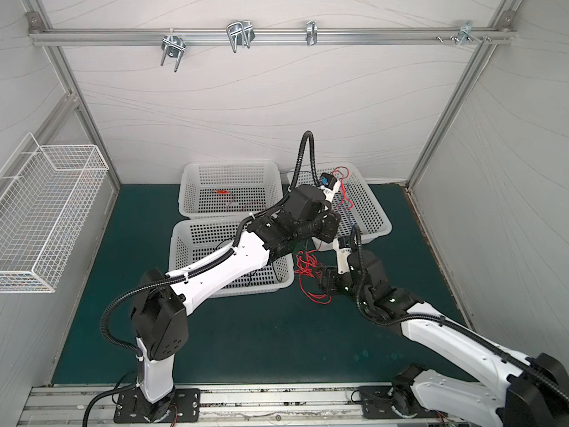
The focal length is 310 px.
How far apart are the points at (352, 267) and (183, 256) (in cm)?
54.4
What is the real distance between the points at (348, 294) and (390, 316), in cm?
12.1
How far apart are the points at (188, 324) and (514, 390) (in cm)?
46.1
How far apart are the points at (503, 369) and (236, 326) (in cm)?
62.6
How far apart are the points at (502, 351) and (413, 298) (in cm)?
15.9
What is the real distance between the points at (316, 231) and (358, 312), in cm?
18.7
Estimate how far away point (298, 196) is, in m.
0.583
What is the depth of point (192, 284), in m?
0.484
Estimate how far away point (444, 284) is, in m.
0.977
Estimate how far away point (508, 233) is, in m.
0.813
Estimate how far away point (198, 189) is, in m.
1.220
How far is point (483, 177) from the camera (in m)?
0.898
